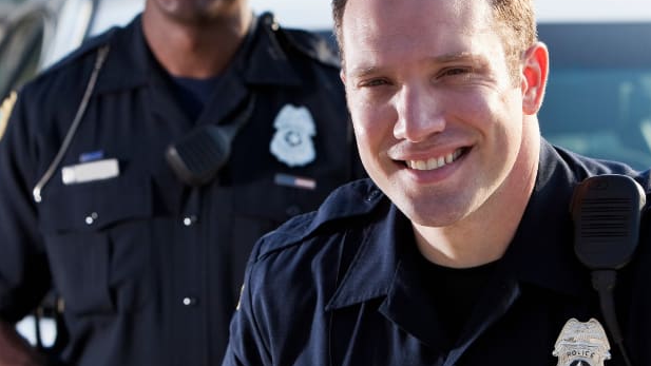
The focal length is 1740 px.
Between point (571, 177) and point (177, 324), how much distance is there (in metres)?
1.07

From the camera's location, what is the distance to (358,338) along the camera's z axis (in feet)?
7.25

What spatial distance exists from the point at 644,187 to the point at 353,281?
397 mm

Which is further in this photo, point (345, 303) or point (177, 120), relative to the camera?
point (177, 120)

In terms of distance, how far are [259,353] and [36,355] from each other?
1042 millimetres

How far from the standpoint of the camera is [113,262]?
3.16 m

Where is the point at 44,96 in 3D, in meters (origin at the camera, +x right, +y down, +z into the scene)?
(-0.52, -0.16, 3.28)

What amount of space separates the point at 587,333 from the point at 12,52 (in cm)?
318

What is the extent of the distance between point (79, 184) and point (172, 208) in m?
0.18

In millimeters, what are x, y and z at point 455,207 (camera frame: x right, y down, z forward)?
(154, 29, 2067)

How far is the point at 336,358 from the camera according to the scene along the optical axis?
2213 mm

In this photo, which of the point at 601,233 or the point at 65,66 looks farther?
the point at 65,66

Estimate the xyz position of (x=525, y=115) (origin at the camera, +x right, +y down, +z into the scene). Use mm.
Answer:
(249, -84, 2160)

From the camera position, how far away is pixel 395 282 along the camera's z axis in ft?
7.15

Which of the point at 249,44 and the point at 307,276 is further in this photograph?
the point at 249,44

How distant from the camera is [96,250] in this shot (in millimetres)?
3166

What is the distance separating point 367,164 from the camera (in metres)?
2.14

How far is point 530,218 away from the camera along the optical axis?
7.18ft

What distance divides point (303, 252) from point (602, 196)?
41 cm

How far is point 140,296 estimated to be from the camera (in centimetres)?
314

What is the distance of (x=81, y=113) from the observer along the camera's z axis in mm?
3257
